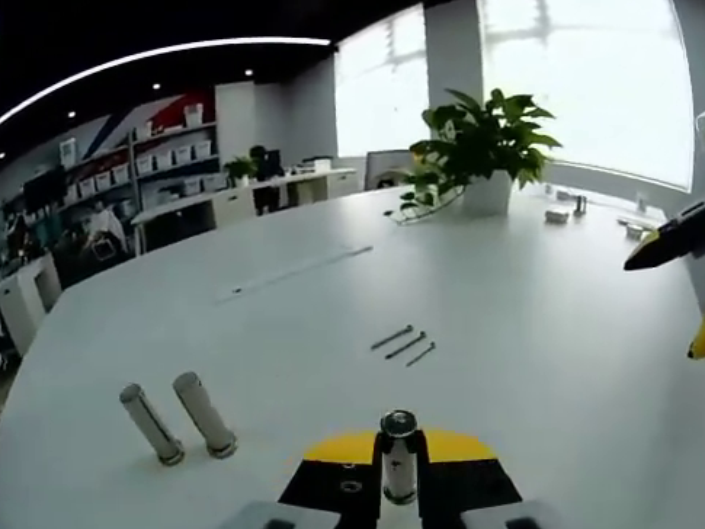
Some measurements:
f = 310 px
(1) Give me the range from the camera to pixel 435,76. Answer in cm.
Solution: About 255.8 cm from the camera.
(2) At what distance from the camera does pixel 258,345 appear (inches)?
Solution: Pixel 258,345 sits about 12.2 in away.
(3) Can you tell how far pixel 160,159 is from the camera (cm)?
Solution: Close to 405.1 cm.
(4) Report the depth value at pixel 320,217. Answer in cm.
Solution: I'd say 89.8 cm.
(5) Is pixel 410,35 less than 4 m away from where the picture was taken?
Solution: Yep.
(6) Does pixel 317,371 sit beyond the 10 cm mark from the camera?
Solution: Yep.
